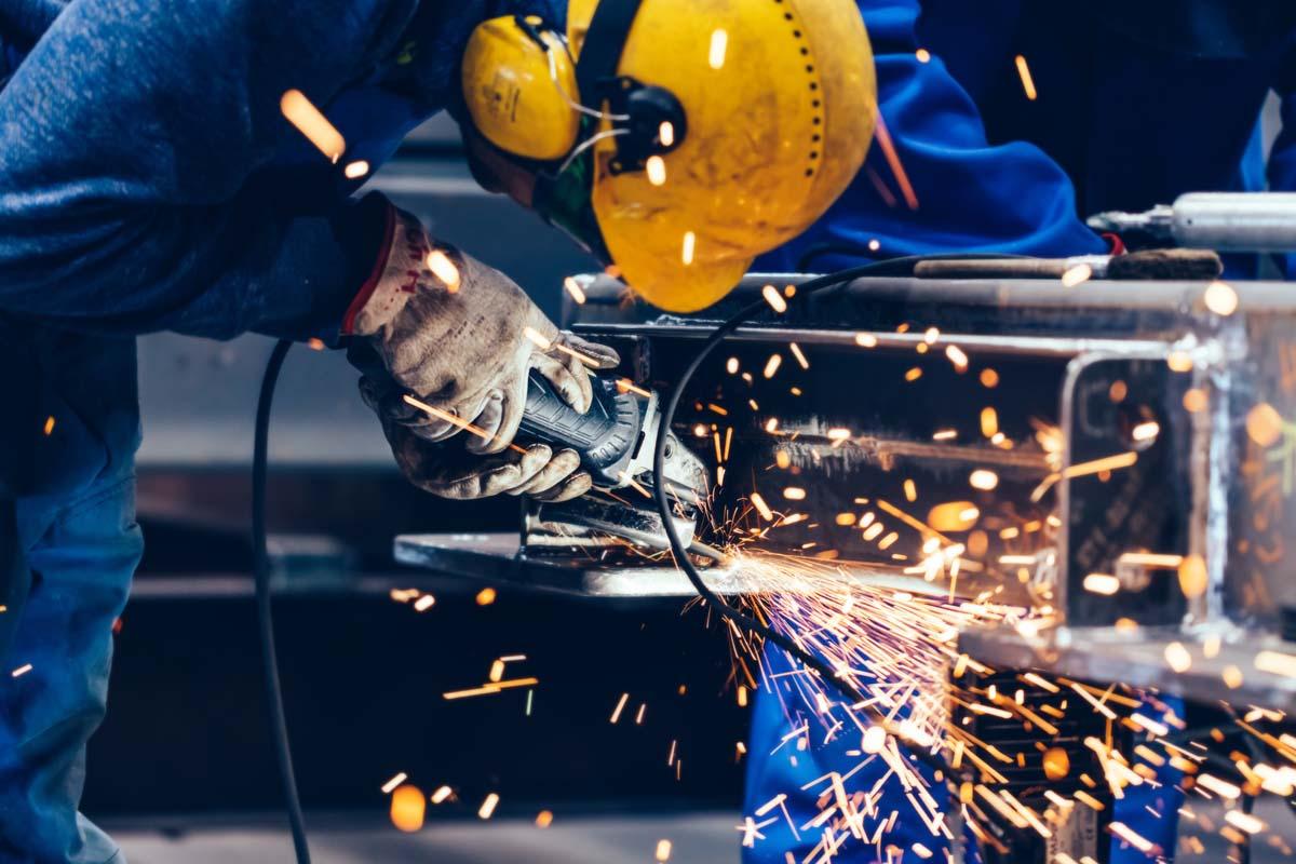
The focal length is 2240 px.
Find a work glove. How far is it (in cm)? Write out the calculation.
Pixel: (464, 368)
Edges: (389, 210), (547, 498)
Size in pixels = √((547 - 389)² + (498 - 210)²) = 328 px
True size ≈ 23.8 cm
Distance from the camera = focal length · true size / size in pixels = 2240 · 23.8 / 328 = 162.5 cm
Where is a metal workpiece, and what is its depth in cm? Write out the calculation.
Pixel: (601, 571)
Edges: (397, 556), (939, 591)
Size in pixels = √((939 - 397)² + (591 - 556)²) = 543 px
True size ≈ 40.0 cm
Distance from the camera = focal length · true size / size in pixels = 2240 · 40.0 / 543 = 165.0 cm
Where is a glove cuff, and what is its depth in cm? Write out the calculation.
Pixel: (390, 274)
Edges: (361, 335), (416, 219)
Size in pixels = √((416 - 361)² + (335 - 219)²) = 128 px
True size ≈ 9.1 cm
Distance from the camera = focal length · true size / size in pixels = 2240 · 9.1 / 128 = 159.2 cm
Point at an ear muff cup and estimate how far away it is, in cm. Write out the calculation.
Pixel: (520, 89)
Edges: (490, 19), (551, 160)
Size in pixels = √((551 - 490)² + (160 - 19)²) = 154 px
True size ≈ 10.1 cm
Distance from the camera = focal length · true size / size in pixels = 2240 · 10.1 / 154 = 146.9 cm
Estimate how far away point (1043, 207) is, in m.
1.772
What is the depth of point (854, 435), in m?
1.551
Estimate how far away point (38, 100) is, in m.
1.452
